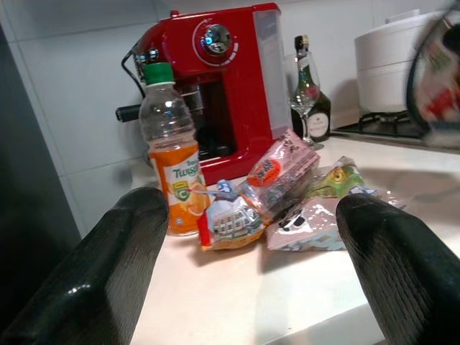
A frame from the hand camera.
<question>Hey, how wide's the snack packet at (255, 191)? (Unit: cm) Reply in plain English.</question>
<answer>The real-world width of the snack packet at (255, 191) is close to 4.8cm.</answer>
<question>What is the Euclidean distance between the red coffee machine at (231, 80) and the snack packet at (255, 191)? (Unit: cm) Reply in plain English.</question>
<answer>The distance of the red coffee machine at (231, 80) from the snack packet at (255, 191) is about 29.2cm.</answer>
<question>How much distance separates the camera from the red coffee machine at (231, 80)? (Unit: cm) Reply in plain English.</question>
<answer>The distance between the lens and the red coffee machine at (231, 80) is 48.7cm.</answer>
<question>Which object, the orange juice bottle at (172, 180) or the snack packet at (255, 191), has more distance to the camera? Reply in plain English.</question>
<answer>Between the snack packet at (255, 191) and the orange juice bottle at (172, 180), the one that lies farther from the camera is the orange juice bottle.</answer>
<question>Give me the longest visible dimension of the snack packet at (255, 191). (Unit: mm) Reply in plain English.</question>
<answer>The physical length of the snack packet at (255, 191) comes to roughly 71mm.</answer>
